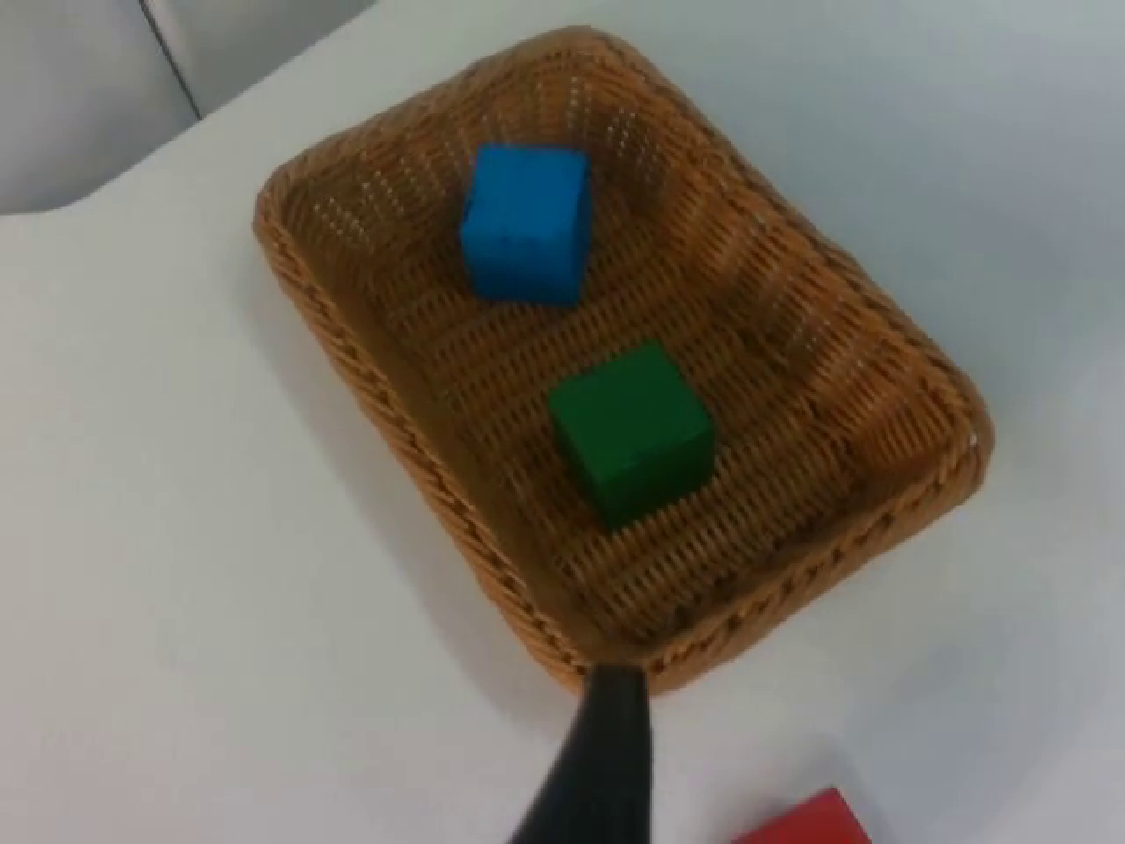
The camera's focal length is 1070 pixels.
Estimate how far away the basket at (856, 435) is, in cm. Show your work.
Real size ~ 19.6 cm
Edge pixels: (413, 476), (799, 213)
Size in the image = sqrt((799 - 413)**2 + (476 - 213)**2) = 467 px
Distance from the camera = focal length * real size / size in the image = 1070 * 19.6 / 467 = 44.9 cm
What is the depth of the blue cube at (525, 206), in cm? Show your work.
Real size ~ 6.8 cm
Edge pixels: (521, 300), (528, 148)
Size in the image = sqrt((528 - 521)**2 + (300 - 148)**2) = 152 px
Distance from the camera = focal length * real size / size in the image = 1070 * 6.8 / 152 = 47.9 cm
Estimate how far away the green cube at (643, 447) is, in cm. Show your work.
Real size ~ 6.4 cm
Edge pixels: (602, 364), (670, 501)
Size in the image = sqrt((670 - 602)**2 + (501 - 364)**2) = 153 px
Distance from the camera = focal length * real size / size in the image = 1070 * 6.4 / 153 = 44.8 cm
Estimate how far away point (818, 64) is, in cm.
58.1
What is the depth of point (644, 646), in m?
0.41
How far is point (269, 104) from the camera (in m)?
0.59
